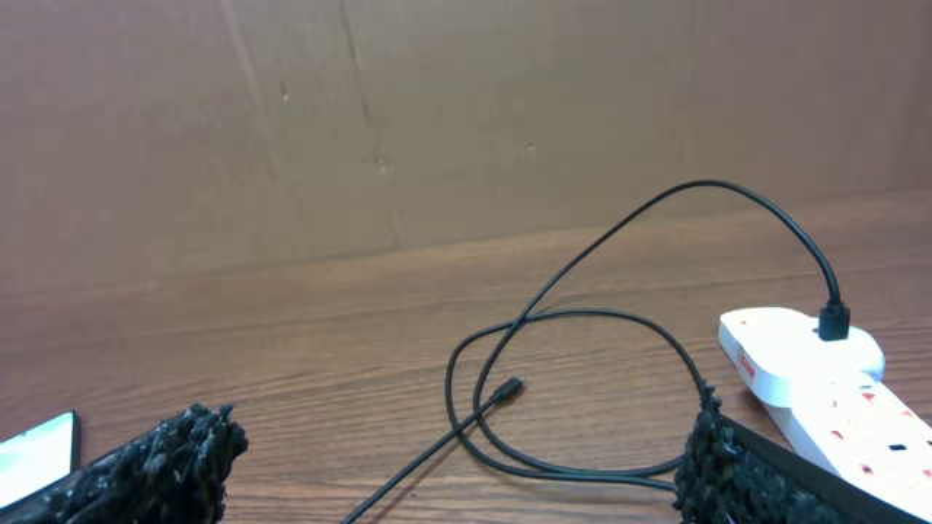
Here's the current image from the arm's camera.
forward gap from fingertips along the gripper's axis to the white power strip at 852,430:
12.4cm
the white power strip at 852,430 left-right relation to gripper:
Right
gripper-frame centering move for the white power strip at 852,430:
Right by 21.3cm, down by 12.0cm
